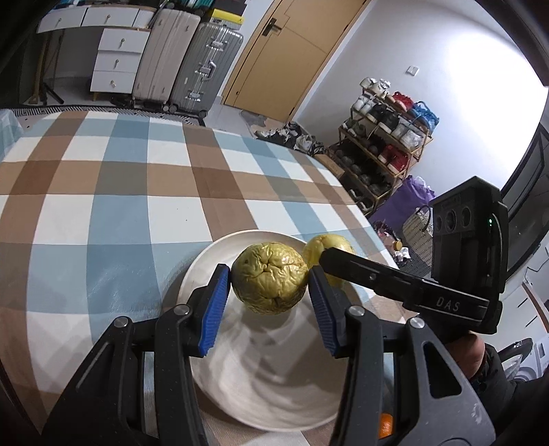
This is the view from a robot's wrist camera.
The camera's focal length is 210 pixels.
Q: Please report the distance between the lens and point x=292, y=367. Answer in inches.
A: About 6.0 inches
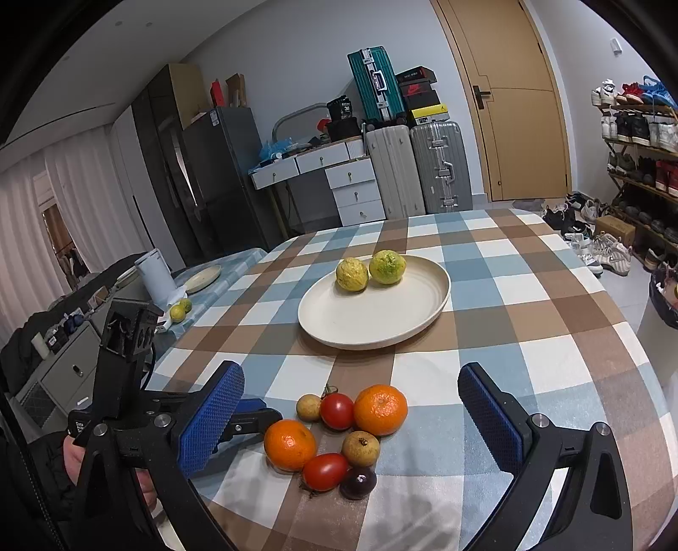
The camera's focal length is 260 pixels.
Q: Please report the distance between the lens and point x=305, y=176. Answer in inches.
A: About 88.3 inches
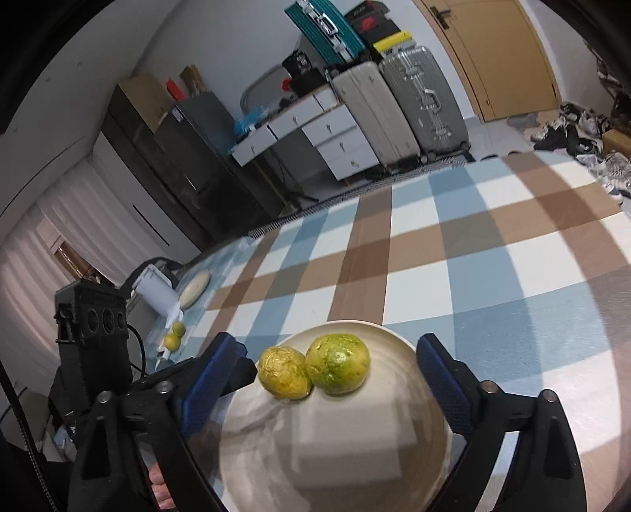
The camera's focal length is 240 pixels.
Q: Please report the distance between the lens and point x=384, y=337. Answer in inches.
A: About 6.9 inches
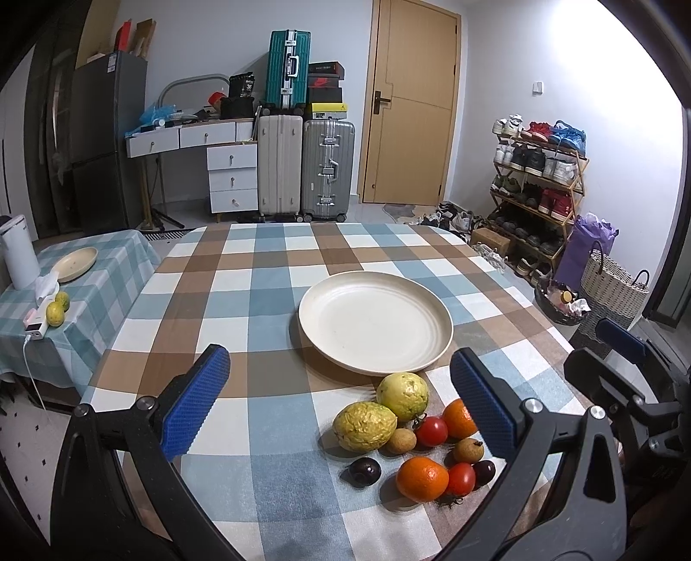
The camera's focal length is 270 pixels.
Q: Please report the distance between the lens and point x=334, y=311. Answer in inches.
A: About 14.3 inches
